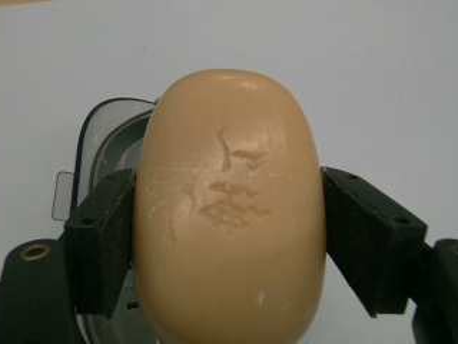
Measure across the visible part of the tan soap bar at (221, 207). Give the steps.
Physical size ~ 5.0 cm
Opposite edges: (135, 207), (322, 207)
Size in the image = 322 - 135 = 187 px
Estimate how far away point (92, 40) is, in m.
0.266
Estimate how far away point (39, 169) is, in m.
0.195
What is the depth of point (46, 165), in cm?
19.7
